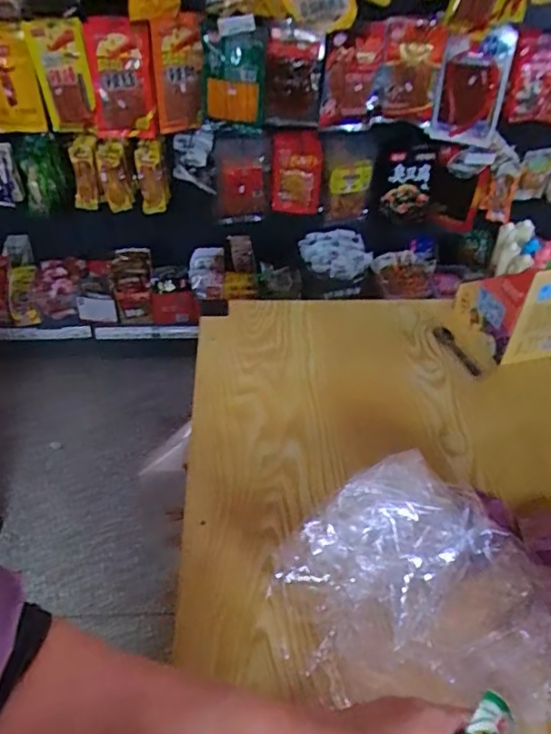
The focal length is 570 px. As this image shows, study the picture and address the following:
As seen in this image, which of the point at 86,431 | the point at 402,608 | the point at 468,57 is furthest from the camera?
the point at 86,431

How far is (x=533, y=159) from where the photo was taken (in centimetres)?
176.4

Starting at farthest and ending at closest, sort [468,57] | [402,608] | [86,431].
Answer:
[86,431] > [468,57] > [402,608]

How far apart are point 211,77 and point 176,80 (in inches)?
3.77

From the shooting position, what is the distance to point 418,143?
1717 millimetres

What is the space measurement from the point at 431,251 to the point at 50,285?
1.280 m

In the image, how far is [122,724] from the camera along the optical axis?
310 mm

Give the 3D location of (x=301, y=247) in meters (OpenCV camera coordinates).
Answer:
(0.082, -0.378, 1.813)

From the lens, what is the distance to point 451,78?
1598 mm

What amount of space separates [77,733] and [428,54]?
171.1 centimetres

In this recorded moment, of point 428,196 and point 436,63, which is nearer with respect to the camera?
point 436,63

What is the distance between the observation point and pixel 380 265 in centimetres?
201.9

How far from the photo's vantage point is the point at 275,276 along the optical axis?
1.947m

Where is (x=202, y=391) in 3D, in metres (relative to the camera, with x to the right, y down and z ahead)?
(-0.096, 0.033, 0.751)

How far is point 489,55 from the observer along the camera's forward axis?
1550 millimetres

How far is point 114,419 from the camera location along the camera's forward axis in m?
1.803

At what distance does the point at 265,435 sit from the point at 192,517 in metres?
0.143

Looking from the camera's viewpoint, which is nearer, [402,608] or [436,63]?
[402,608]

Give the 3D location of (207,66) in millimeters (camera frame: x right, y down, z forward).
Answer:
(-175, -776, 1481)

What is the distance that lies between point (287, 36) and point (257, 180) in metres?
0.408

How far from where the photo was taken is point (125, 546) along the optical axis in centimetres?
148.1

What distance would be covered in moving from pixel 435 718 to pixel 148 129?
62.62 inches
